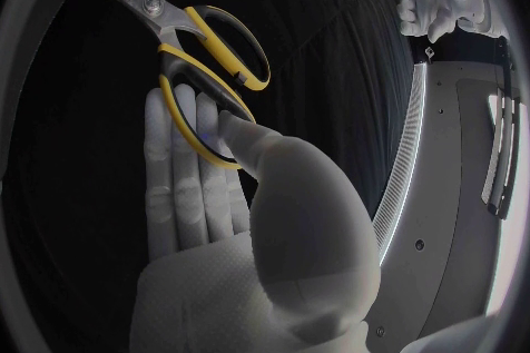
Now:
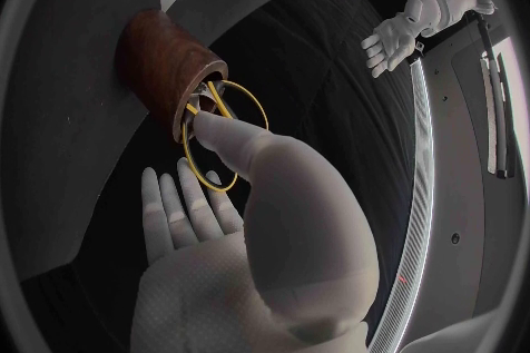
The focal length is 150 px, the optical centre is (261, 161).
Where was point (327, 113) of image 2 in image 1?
[322, 60]
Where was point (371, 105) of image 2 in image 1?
[369, 76]
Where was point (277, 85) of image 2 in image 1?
[271, 7]
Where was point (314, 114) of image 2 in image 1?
[307, 54]
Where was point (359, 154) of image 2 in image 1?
[346, 119]
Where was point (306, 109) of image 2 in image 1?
[299, 46]
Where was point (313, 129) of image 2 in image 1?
[302, 70]
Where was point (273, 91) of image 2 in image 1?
[264, 12]
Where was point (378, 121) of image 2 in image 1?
[372, 96]
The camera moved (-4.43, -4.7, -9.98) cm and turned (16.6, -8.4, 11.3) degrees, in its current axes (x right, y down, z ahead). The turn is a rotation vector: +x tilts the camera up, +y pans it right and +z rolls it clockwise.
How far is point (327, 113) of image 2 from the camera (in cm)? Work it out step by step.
In image 1: (322, 60)
Lens distortion: too large to triangulate
Estimated depth ≈ 79.6 cm
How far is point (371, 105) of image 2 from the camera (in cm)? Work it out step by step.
In image 1: (369, 76)
Lens distortion: too large to triangulate
Estimated depth ≈ 98.5 cm
